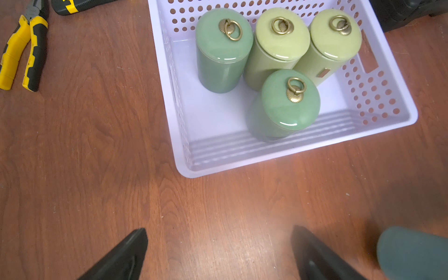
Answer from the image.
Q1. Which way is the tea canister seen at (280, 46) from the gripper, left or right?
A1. right

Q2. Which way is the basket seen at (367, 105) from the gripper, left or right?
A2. right

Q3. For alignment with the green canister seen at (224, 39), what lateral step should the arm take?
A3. 6 millimetres to the right

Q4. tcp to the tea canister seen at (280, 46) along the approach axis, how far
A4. about 182 millimetres

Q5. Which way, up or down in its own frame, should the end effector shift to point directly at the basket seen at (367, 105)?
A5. up

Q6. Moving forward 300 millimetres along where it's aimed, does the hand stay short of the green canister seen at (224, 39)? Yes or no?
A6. no

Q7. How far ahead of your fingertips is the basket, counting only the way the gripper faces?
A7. about 208 millimetres

